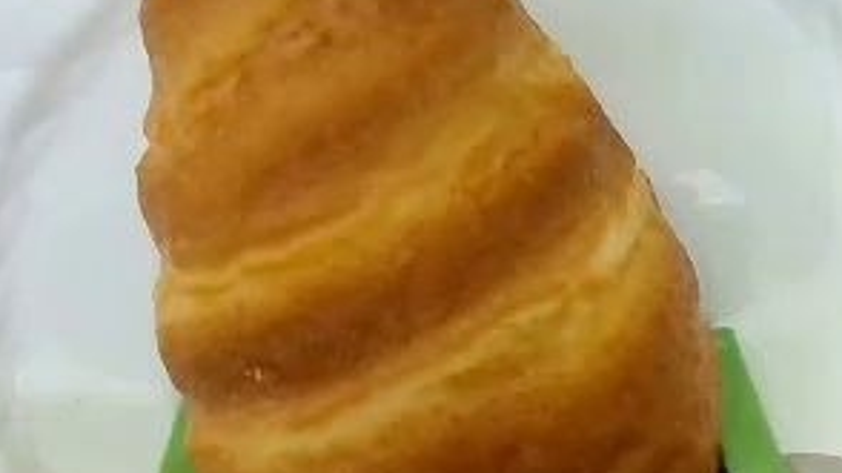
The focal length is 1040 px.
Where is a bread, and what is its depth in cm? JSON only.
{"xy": [439, 356], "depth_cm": 10.4}
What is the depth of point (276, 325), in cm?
10.6
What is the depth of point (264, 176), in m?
0.11
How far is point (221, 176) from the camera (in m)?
0.11
